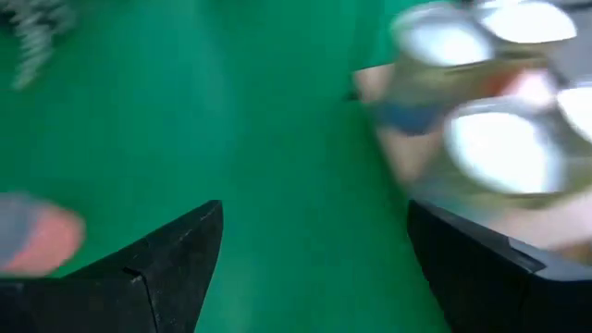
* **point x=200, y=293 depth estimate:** 87 millimetres
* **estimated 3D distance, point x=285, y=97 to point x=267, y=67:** 54 millimetres
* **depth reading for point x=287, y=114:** 353 millimetres
